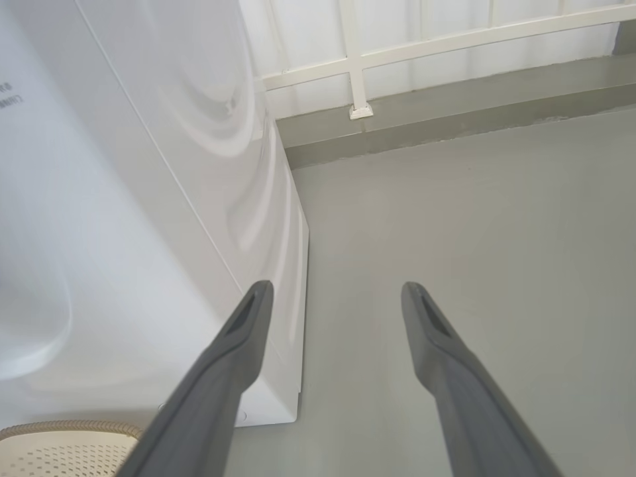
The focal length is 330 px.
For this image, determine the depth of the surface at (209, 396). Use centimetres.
6.5
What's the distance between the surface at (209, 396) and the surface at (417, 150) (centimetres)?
102.4
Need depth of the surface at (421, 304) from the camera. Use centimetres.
9.3
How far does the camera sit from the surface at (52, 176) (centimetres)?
18.9
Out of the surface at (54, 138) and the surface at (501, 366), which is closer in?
surface at (54, 138)
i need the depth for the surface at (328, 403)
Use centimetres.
46.1
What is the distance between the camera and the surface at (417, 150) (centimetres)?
99.1
